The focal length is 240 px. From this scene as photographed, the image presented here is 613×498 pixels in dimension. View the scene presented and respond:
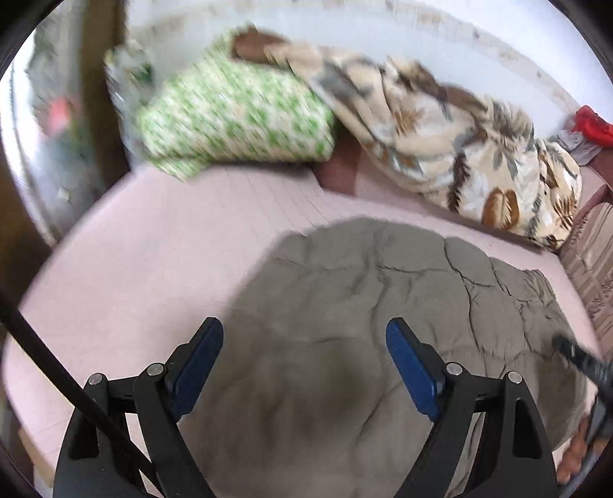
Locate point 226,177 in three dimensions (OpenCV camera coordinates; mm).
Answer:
(-178, -177, 490)

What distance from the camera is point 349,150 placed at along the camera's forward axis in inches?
18.64

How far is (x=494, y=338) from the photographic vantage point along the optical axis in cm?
14.9

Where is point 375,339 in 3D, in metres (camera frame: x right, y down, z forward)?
(0.050, 0.059, 0.156)

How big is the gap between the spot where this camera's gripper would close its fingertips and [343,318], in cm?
5.6

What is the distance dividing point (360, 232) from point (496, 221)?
44.0cm

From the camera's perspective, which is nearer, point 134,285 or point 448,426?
point 448,426

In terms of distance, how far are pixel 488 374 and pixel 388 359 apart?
0.304 feet

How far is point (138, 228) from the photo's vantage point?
1.206 feet

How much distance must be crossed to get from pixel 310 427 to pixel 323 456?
0.071 ft

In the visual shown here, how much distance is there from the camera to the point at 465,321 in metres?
0.16

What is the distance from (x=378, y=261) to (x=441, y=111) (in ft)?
1.57

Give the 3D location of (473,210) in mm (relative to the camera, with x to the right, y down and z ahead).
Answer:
(398, -109, 449)

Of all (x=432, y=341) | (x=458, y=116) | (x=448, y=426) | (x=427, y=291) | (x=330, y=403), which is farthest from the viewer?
(x=458, y=116)

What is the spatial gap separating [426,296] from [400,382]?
82 mm

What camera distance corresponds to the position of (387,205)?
52.1cm

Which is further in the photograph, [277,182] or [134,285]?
[277,182]

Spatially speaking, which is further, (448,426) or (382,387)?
(382,387)

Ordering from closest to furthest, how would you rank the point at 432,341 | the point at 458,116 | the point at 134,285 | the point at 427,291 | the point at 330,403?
the point at 330,403 < the point at 432,341 < the point at 427,291 < the point at 134,285 < the point at 458,116

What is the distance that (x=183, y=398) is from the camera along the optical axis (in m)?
0.06

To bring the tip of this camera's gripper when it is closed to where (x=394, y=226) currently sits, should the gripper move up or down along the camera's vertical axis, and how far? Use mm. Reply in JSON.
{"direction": "up", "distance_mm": 70}

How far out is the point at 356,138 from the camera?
449 mm

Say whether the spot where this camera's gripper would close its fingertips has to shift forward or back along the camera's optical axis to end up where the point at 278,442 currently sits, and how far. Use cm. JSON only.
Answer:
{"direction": "back", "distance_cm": 2.3}

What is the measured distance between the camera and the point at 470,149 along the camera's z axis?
1.331ft

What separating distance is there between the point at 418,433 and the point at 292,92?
50.8cm

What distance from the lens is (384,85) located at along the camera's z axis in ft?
1.40

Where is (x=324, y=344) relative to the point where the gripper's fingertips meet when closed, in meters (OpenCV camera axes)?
(0.014, 0.028, 0.030)
